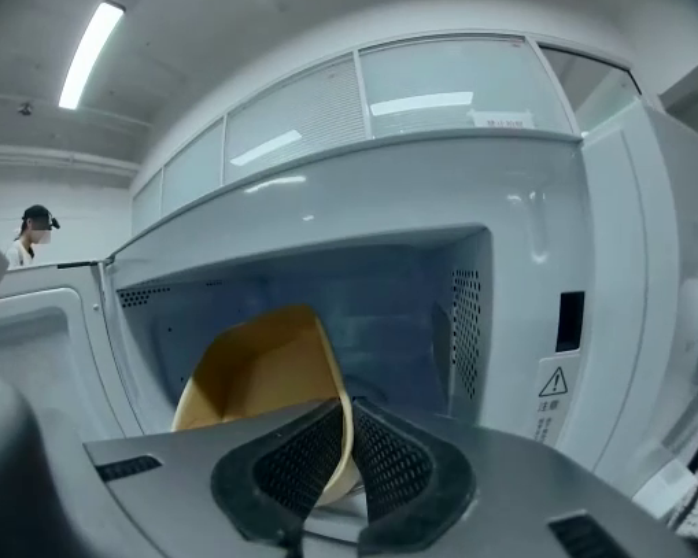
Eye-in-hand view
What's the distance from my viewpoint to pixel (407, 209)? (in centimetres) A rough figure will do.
Roughly 7 cm.
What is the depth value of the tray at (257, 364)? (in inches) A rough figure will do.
Close to 7 in.
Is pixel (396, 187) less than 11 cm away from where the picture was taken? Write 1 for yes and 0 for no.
1
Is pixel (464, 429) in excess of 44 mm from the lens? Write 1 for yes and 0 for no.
1
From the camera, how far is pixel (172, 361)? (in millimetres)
Somewhere near 181 mm.
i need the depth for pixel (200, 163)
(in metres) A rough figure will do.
It's about 1.42 m away.
